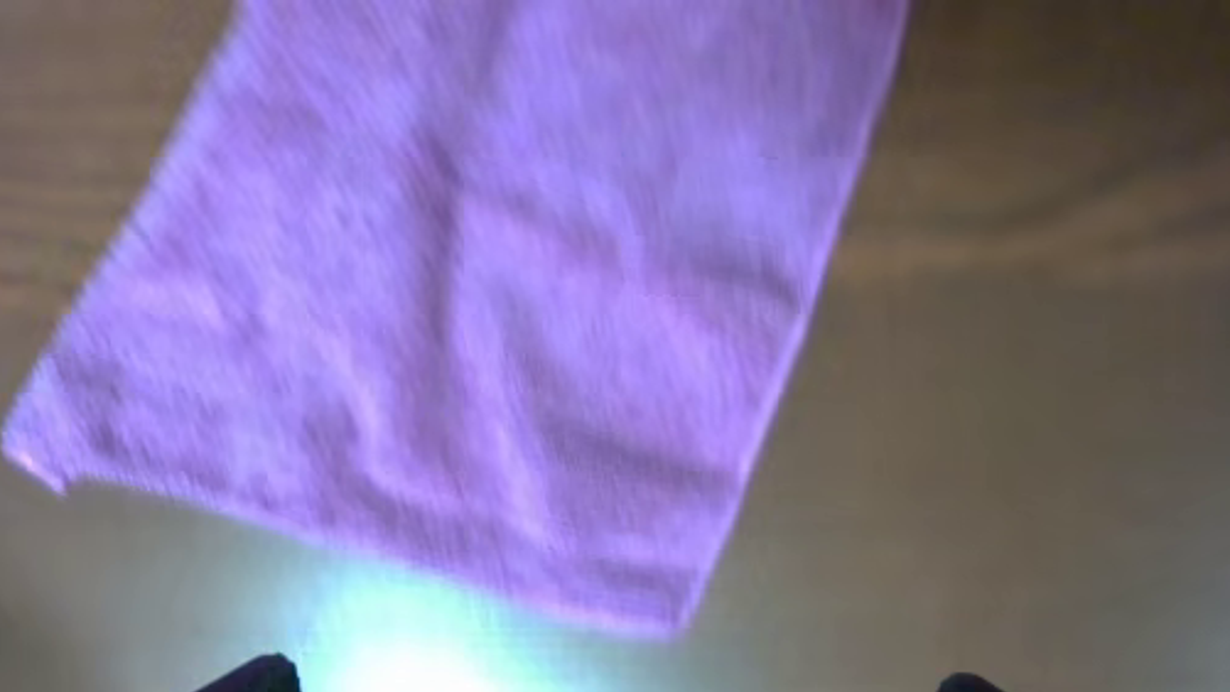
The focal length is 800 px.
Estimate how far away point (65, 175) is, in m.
0.28
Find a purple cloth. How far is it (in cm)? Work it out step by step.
Pixel: (428, 342)
Endpoints: (161, 164), (804, 326)
Apparent size = √((804 − 161)² + (326 − 164)²) = 663 px
Physical size ≈ 23.0 cm
Distance = focal length × physical size / apparent size = 800 × 23.0 / 663 = 27.8 cm
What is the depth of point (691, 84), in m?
0.26
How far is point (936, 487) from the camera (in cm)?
28.0
